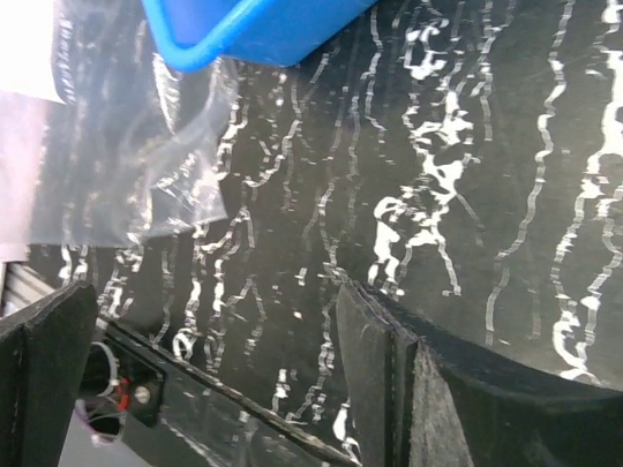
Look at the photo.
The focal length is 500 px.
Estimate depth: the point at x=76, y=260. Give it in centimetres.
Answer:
64.8 centimetres.
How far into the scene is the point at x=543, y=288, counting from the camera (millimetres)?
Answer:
347 millimetres.
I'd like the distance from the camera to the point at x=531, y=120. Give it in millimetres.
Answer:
354 millimetres.
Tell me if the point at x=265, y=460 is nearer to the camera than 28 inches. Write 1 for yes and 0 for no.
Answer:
1
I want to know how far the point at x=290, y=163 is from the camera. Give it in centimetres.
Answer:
45.9 centimetres.
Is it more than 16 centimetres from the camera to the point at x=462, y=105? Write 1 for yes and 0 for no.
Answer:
1
